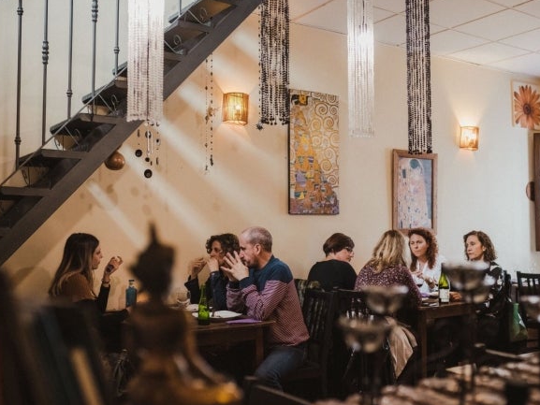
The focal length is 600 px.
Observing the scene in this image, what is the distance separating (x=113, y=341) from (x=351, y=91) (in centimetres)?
246

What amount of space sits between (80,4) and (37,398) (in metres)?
4.75

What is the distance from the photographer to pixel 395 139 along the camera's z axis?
274 inches

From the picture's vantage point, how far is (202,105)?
5.68m

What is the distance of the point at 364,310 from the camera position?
13.5 feet

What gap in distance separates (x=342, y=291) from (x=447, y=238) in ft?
11.6

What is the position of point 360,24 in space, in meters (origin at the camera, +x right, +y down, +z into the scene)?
(0.65, -1.27, 4.26)

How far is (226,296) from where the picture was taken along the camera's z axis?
463 cm

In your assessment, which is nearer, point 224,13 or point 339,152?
point 224,13

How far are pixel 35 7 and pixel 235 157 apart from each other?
2.15 meters

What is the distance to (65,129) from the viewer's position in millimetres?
4783

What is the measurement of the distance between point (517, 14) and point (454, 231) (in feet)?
8.78

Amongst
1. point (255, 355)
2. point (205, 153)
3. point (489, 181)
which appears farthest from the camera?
point (489, 181)

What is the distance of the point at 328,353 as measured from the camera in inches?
161

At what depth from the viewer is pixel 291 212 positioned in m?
6.09

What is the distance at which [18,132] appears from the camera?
447cm

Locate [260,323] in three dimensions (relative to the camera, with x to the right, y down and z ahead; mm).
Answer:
(-58, 756, 3757)

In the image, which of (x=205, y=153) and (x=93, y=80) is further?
(x=205, y=153)

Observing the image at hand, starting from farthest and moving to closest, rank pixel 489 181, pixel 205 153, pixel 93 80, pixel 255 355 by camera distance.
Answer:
1. pixel 489 181
2. pixel 205 153
3. pixel 93 80
4. pixel 255 355

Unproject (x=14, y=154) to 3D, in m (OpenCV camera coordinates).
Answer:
(-2.00, -0.37, 4.79)

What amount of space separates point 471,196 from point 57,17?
525 cm

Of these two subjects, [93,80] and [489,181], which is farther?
[489,181]

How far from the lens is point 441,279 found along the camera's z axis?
5180 millimetres
